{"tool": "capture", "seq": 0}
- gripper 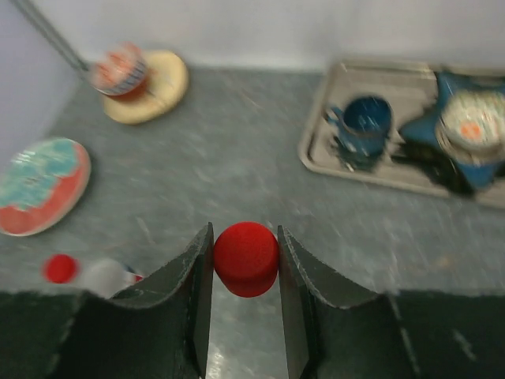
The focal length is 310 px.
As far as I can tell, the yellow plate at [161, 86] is 68.4 centimetres from the camera.
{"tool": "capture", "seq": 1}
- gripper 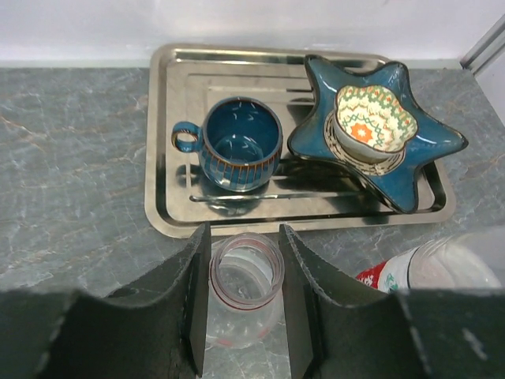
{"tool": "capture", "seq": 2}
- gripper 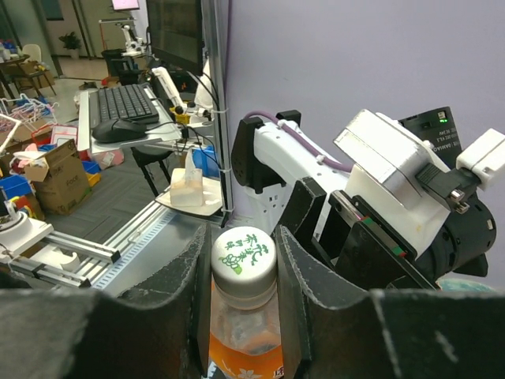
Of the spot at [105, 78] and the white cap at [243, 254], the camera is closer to the white cap at [243, 254].
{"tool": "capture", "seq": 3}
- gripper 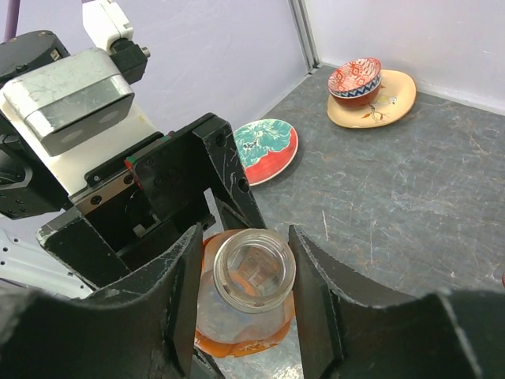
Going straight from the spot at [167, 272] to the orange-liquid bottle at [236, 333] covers 6.2 centimetres.
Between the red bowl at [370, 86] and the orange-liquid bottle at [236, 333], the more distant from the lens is the red bowl.
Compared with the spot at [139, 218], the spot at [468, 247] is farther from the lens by 28.6 centimetres.
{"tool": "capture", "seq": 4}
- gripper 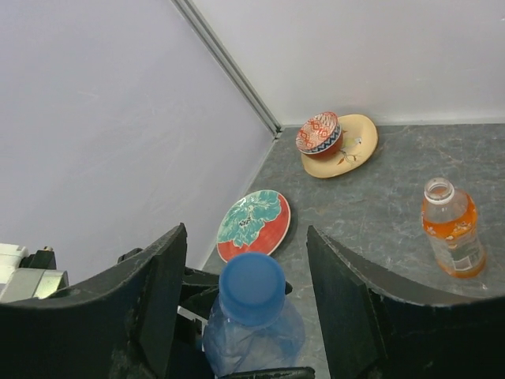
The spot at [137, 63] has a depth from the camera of 71.5 centimetres.
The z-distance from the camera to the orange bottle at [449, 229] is 37.7 centimetres.
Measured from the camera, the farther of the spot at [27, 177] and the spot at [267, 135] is the spot at [267, 135].
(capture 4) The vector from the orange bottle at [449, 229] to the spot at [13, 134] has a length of 73.4 centimetres.
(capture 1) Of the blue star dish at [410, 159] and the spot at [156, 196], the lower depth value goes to the spot at [156, 196].
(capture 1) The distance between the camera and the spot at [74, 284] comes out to 26.6 centimetres.
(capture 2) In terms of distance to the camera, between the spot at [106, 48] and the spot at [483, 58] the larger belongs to the spot at [106, 48].
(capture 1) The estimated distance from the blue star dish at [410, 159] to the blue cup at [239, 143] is 19.7 centimetres.
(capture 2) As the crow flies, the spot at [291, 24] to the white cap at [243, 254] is 66.0 centimetres.
